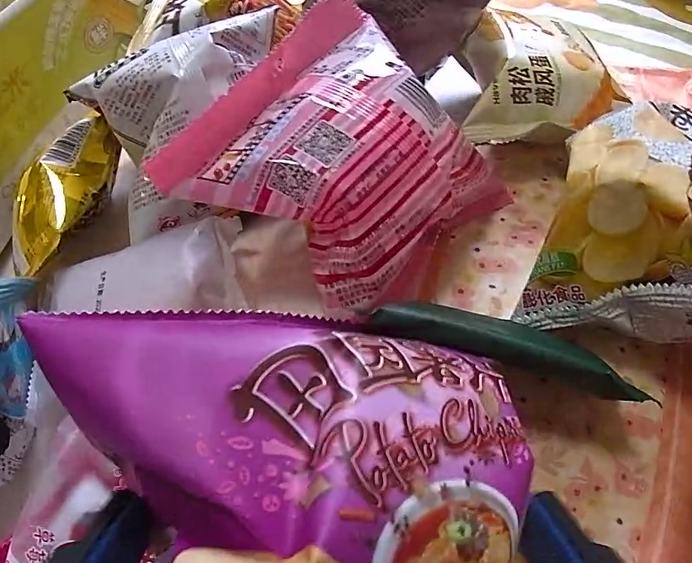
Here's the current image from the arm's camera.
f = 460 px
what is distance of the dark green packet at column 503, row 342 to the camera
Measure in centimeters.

13.0 cm

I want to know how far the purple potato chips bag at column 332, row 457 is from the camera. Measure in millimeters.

69 mm

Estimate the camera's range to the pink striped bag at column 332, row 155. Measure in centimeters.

13.9 cm

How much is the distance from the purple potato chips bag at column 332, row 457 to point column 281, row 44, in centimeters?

14.9 cm

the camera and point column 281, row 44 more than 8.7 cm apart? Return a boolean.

true

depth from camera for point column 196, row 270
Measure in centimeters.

17.0 cm

